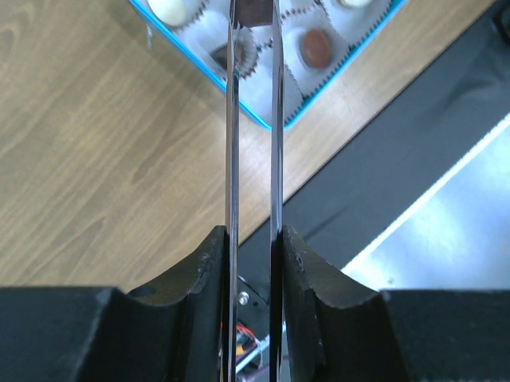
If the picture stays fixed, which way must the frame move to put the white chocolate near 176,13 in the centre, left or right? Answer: left
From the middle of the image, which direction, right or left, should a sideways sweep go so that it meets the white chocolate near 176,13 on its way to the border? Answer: left
